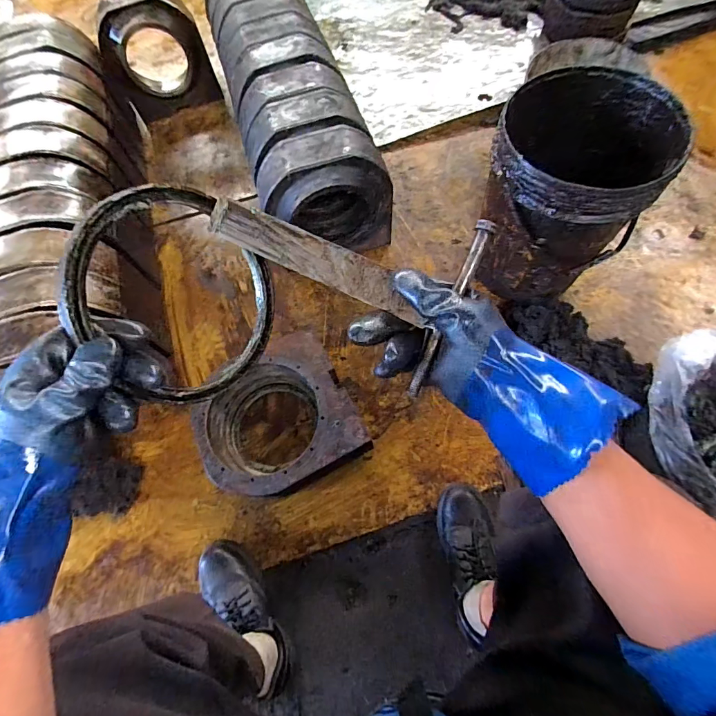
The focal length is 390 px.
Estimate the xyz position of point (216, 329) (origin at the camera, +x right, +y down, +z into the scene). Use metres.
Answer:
(-0.357, -0.072, 0.977)

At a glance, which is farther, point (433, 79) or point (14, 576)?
point (433, 79)

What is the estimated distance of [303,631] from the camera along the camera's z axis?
28.35 inches

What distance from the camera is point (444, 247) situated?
1012 millimetres

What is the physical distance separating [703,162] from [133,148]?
170.6cm

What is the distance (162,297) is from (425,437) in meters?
0.776

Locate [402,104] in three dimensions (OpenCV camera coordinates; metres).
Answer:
(0.142, -0.810, 1.234)

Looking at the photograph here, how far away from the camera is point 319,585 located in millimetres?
752

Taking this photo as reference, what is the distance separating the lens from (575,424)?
26.5 cm

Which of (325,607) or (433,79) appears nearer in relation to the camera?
(325,607)

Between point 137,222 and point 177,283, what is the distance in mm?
231

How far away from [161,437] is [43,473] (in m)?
0.656

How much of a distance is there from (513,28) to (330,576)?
1686mm

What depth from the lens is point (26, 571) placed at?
0.273 metres

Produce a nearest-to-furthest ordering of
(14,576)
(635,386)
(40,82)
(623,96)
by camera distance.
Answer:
(14,576), (623,96), (635,386), (40,82)

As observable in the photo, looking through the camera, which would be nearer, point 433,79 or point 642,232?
point 642,232

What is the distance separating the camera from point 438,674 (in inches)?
26.02

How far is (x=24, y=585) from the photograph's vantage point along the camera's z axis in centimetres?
27.3

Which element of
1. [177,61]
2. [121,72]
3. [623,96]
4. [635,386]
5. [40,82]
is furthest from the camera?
[177,61]

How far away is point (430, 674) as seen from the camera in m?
0.663

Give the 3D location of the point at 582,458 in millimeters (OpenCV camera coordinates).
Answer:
(151, 68, 260)

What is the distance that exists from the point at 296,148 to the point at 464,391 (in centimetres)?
66.7

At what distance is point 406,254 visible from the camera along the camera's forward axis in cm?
104.8
